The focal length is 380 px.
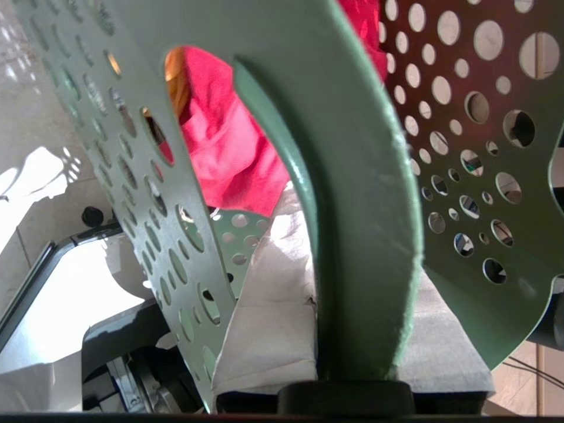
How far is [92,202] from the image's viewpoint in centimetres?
66.6

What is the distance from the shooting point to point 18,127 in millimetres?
593

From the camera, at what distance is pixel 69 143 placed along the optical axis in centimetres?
63.4

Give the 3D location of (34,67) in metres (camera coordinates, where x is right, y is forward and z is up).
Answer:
(-0.380, 0.597, 0.221)

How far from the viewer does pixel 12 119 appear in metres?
0.59

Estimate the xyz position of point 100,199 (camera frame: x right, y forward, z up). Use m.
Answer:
(-0.314, 0.668, 0.021)

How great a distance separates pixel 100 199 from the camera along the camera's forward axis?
66.8 cm

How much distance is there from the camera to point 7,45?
0.58 metres

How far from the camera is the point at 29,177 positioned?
610mm

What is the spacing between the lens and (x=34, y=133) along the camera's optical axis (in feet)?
1.99

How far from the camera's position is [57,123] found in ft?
2.04

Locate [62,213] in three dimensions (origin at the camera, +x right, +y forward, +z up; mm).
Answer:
(-365, 644, -4)
